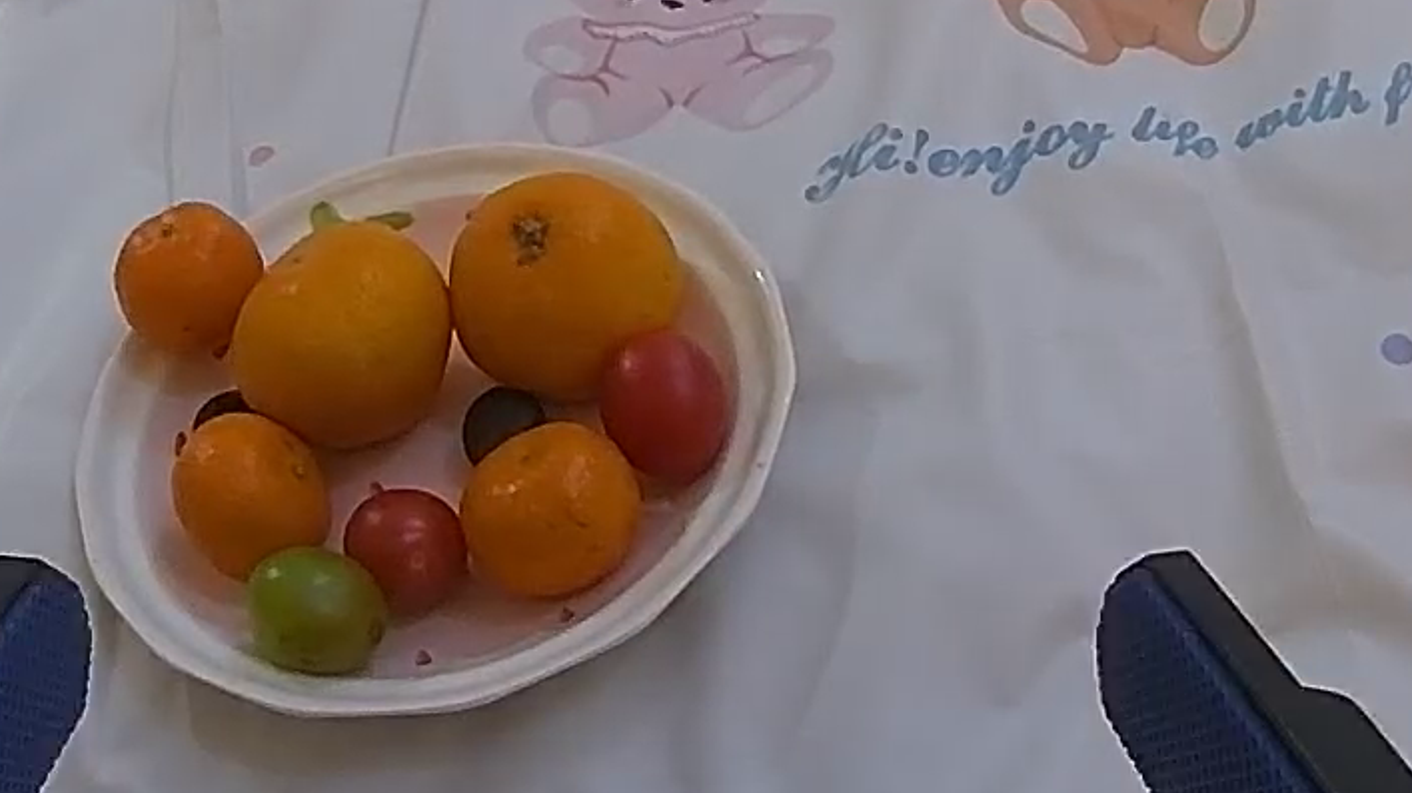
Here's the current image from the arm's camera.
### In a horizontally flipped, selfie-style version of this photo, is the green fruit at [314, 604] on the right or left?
right

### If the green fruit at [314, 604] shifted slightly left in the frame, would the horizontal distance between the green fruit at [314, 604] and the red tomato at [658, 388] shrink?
no

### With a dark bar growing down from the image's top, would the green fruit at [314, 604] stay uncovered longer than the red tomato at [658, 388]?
yes

